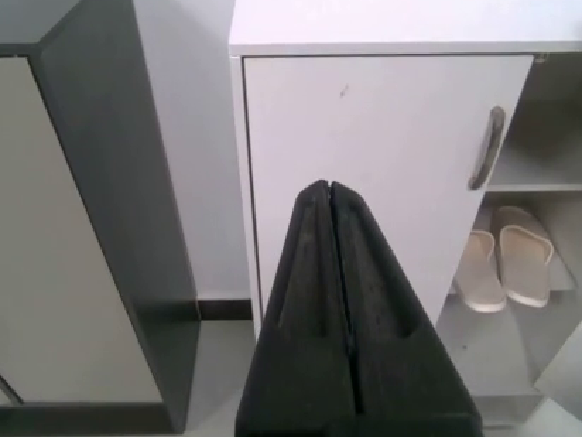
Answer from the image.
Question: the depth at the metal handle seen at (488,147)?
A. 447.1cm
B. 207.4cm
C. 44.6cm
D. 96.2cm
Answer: C

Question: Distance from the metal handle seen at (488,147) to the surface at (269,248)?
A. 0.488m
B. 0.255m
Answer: B

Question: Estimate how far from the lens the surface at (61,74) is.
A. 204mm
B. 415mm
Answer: B

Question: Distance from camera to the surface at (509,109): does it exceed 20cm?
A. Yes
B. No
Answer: A

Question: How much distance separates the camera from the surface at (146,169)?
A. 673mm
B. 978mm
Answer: A

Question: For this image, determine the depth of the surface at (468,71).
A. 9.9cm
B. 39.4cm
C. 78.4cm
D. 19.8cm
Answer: B

